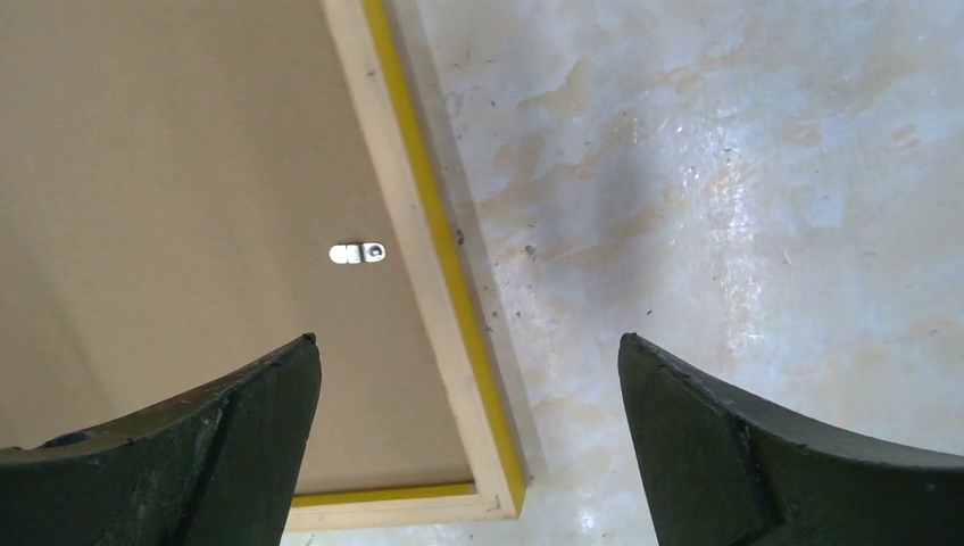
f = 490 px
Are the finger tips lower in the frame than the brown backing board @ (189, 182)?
yes

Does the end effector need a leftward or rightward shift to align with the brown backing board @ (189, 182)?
left

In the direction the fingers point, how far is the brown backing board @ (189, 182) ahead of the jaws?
9.8 cm

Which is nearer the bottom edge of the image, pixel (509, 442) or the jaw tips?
pixel (509, 442)

